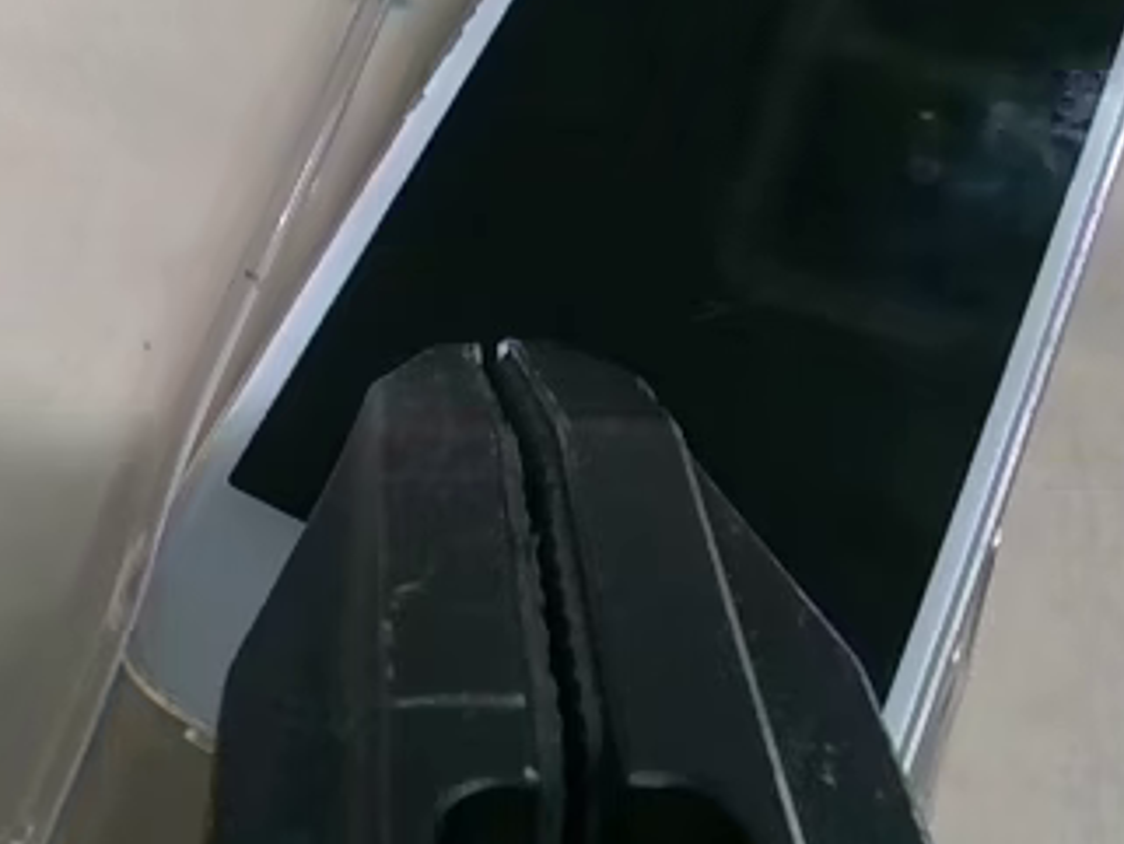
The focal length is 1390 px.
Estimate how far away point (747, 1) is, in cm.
12.3
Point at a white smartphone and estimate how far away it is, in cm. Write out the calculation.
Location: (646, 201)
Opposite edges: (382, 161), (1040, 380)
Size in pixels = √((1040 − 382)² + (380 − 161)²) = 693 px
True size ≈ 5.5 cm
Depth = focal length × true size / size in pixels = 1390 × 5.5 / 693 = 11.0 cm
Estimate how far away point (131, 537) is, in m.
0.102
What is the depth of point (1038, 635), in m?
0.100
